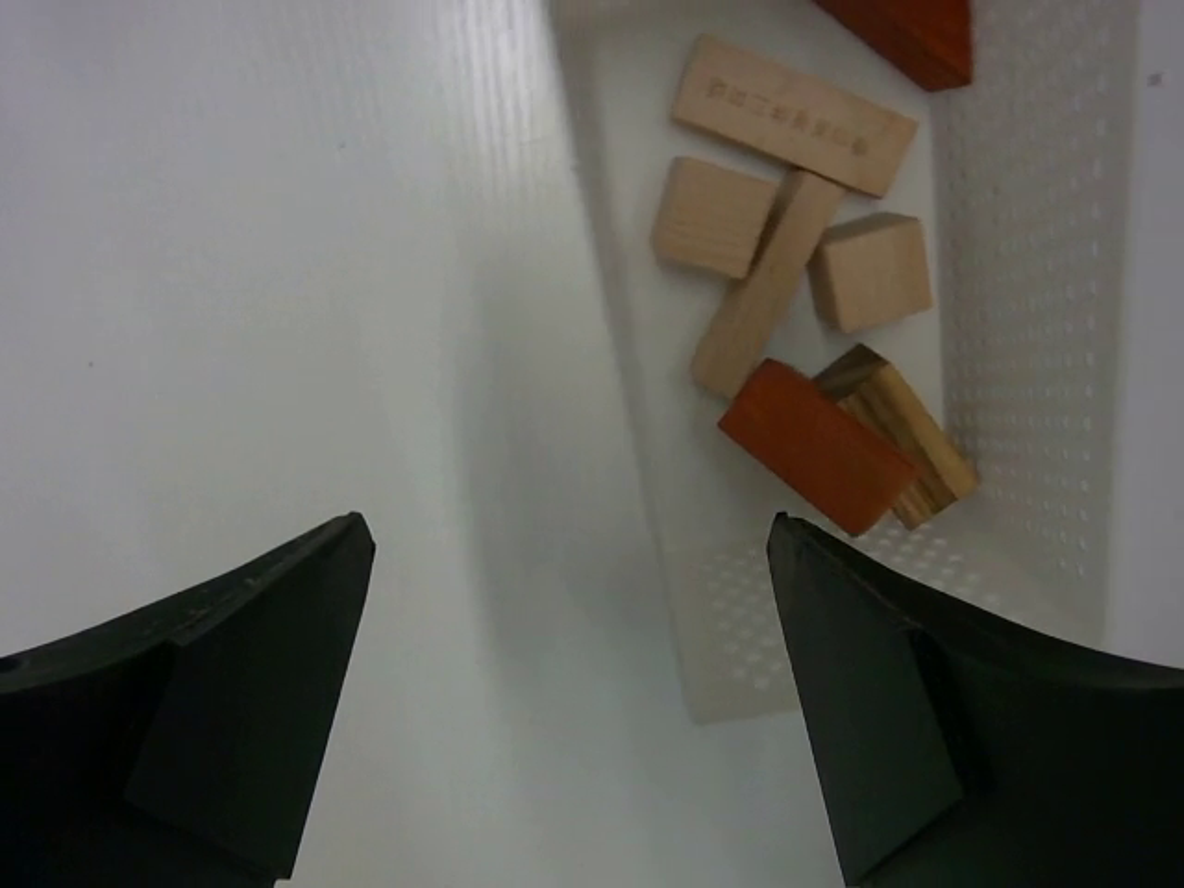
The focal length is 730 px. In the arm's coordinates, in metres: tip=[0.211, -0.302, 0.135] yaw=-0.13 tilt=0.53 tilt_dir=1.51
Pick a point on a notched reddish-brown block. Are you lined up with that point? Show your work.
Notched reddish-brown block: at (848, 472)
Where the gripper would land: (592, 377)
Offset right in the picture ≈ 0.085 m
Offset up in the picture ≈ -0.021 m
Picture right, in the arm's axes = (cos(yaw), sin(yaw)) = (cos(-0.13), sin(-0.13)) = (0.992, -0.130)
Picture up, in the arm's axes = (-sin(yaw), cos(yaw)) = (0.130, 0.992)
Move = offset right × picture right + offset up × picture up = 0.085 × (0.992, -0.130) + (-0.021) × (0.130, 0.992) = (0.082, -0.032) m
New position = tip + move = (0.211, -0.302) + (0.082, -0.032) = (0.293, -0.334) m
Length of the move = √(0.082² + (-0.032)²) = 0.088 m
Lined up (within 0.02 m)? 0.088 ≥ 0.02, so no
